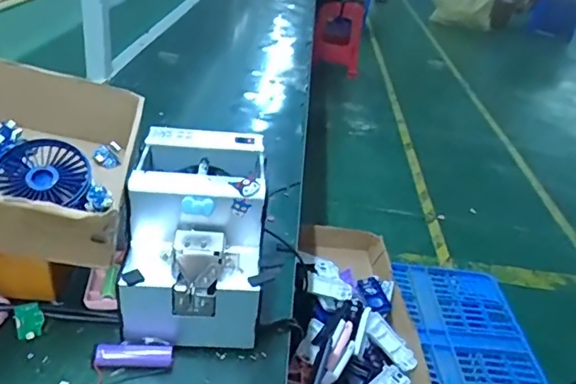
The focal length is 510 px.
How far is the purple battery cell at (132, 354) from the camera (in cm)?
46.4
